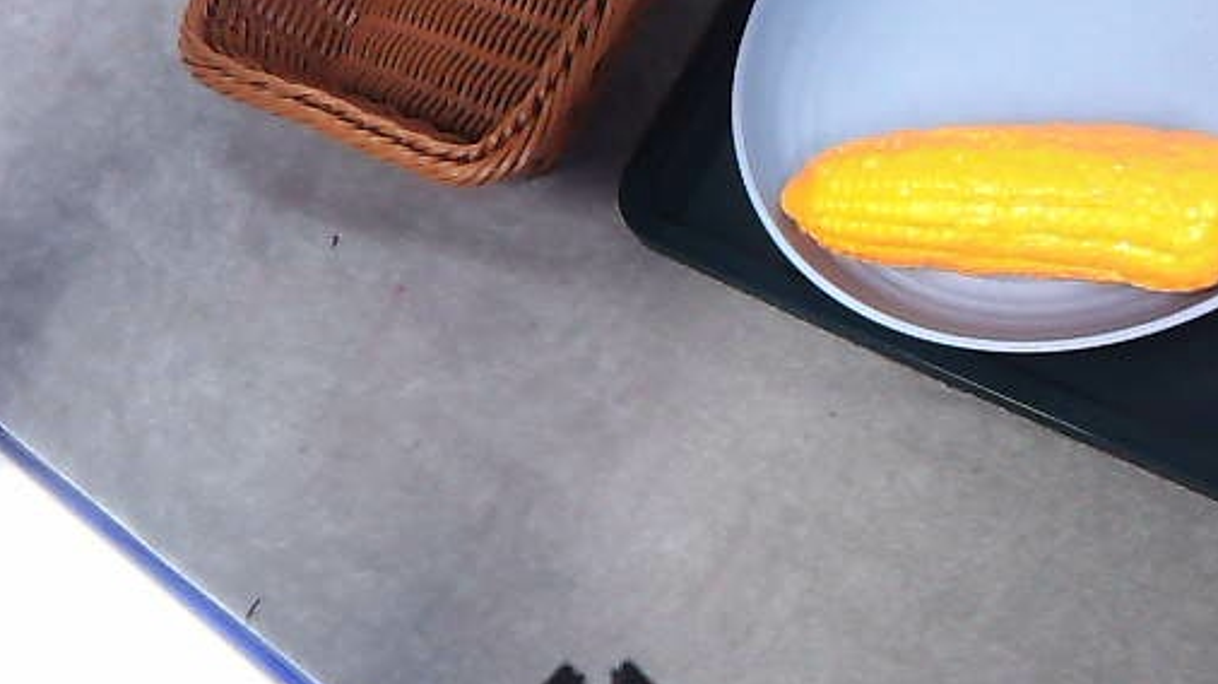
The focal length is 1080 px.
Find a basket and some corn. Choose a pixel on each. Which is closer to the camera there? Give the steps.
Basket: pixel (432, 22), depth ~ 47.2 cm
Corn: pixel (1098, 203), depth ~ 29.8 cm
Comparison: 29.8 < 47.2
Closer to the camera: corn
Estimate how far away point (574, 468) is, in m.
0.390
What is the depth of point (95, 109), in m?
0.563
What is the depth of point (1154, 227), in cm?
29.2
